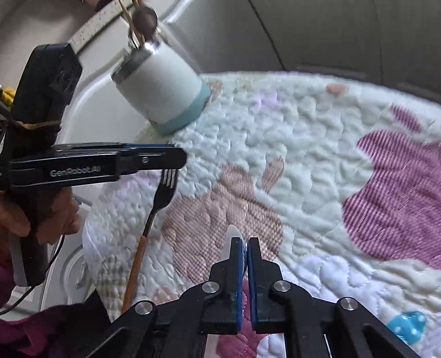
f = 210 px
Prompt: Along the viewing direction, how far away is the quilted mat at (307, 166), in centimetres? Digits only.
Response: 17.3

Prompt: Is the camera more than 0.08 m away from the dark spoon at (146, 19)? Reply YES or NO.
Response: YES

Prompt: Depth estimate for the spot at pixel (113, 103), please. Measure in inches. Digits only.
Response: 18.8

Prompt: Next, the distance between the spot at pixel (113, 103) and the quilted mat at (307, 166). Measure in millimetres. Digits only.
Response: 499

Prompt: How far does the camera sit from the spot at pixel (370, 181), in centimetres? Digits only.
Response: 13.5

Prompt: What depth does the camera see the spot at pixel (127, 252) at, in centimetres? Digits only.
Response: 24.6

